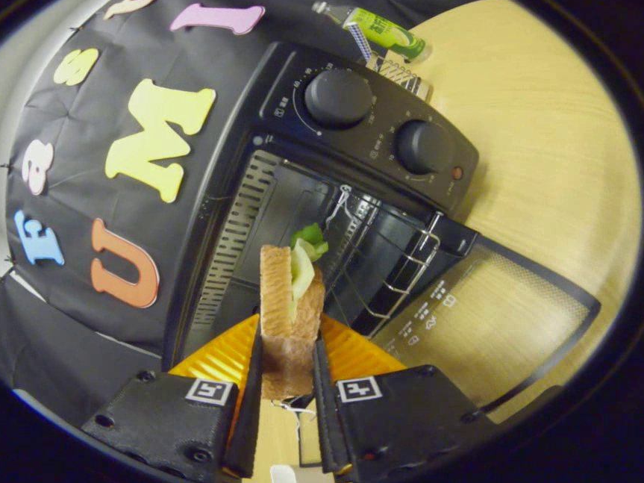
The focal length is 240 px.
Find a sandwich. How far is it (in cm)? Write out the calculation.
Location: (292, 288)
Edge pixels: (260, 311), (321, 311)
Size in the image = 321 - 260 = 61 px
True size ≈ 2.8 cm
Distance = focal length × true size / size in the image = 240 × 2.8 / 61 = 11.0 cm
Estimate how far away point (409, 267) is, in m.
0.158
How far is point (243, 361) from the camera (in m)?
0.085
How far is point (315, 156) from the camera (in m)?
0.120
